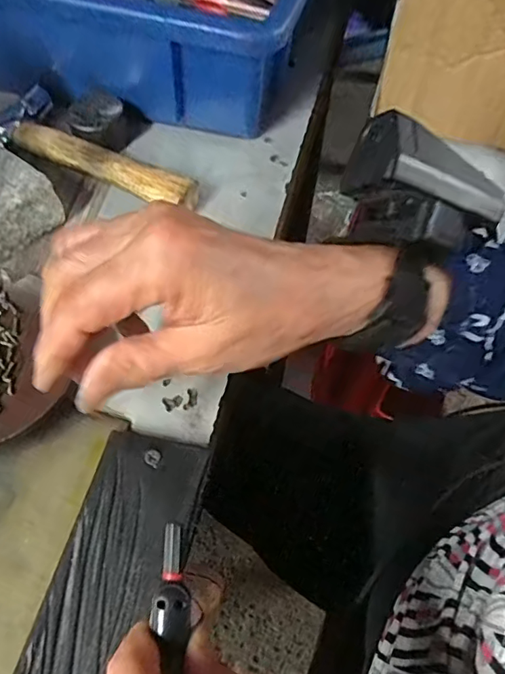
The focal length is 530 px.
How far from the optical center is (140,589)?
20.3 cm

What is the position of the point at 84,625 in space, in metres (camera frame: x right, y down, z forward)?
(-0.070, 0.120, 0.193)

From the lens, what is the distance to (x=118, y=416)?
0.861 ft

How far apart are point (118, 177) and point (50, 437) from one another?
0.175 meters

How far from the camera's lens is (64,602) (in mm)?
198

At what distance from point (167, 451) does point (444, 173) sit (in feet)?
0.544

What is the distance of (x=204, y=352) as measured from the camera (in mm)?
208

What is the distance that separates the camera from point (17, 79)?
0.415m

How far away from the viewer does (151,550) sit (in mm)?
213

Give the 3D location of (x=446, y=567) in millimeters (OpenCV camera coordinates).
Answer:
(113, 142, 308)

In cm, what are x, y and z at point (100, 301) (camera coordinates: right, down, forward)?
(-5.7, -0.9, 19.6)

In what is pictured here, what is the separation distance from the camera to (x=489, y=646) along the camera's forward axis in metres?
0.232

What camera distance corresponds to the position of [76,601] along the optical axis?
198 mm

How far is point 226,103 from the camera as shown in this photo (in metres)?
0.394
